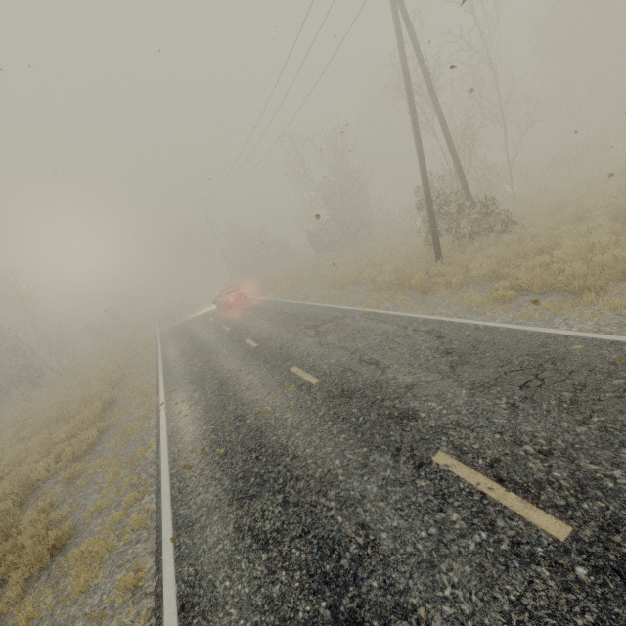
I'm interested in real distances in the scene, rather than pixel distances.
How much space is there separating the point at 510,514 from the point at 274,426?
4.19m

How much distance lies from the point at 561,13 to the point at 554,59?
324cm

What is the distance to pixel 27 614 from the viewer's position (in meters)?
4.60

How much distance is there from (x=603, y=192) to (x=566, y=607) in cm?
1738

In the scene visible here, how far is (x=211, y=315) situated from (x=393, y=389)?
19.2m

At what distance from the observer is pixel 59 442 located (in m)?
10.2

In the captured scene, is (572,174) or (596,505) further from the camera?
(572,174)

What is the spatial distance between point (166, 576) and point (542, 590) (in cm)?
437

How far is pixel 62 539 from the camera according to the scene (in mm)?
5918

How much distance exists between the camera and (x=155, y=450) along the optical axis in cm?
782

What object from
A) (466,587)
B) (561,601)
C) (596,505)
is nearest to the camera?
(561,601)

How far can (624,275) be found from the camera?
6.79 m

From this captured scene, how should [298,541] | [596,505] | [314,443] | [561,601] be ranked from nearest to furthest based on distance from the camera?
[561,601]
[596,505]
[298,541]
[314,443]

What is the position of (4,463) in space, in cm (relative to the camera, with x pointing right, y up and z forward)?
(-1023, -498, 1038)

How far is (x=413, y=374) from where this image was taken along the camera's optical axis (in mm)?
6102

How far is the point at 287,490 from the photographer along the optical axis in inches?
183

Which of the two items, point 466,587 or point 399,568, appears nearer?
point 466,587

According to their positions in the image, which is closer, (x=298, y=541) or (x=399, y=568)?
(x=399, y=568)

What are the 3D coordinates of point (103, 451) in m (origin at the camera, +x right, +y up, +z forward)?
(-6.10, -4.02, 9.10)

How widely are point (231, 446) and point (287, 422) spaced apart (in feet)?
4.06

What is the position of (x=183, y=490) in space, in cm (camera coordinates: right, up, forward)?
(-236, -324, 571)

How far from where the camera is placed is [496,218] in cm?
1288
